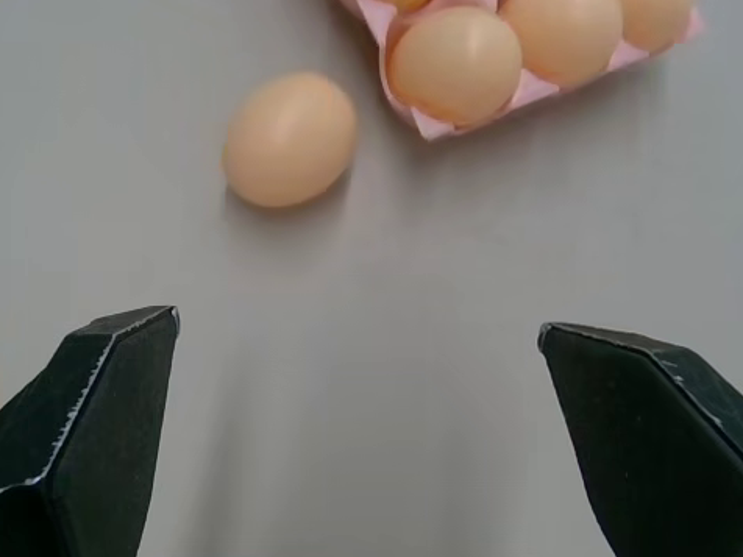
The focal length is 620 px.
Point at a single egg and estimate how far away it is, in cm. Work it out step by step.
Location: (289, 138)
Endpoints: (236, 194), (341, 89)
Size in pixels = √((341 - 236)² + (194 - 89)²) = 148 px
Real size ≈ 5.0 cm
Distance from the camera = focal length × real size / size in pixels = 620 × 5.0 / 148 = 20.9 cm
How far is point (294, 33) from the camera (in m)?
0.239
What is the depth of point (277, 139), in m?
0.191
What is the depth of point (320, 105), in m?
0.198
